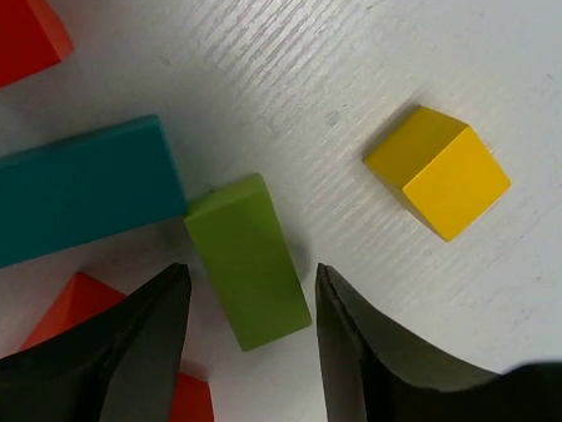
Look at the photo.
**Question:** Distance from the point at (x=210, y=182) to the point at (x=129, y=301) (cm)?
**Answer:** approximately 4.4 cm

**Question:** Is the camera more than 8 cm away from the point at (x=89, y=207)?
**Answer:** yes

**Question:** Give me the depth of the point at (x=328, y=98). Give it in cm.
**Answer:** approximately 14.0 cm

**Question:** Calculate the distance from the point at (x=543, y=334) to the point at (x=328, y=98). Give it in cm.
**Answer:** approximately 13.9 cm

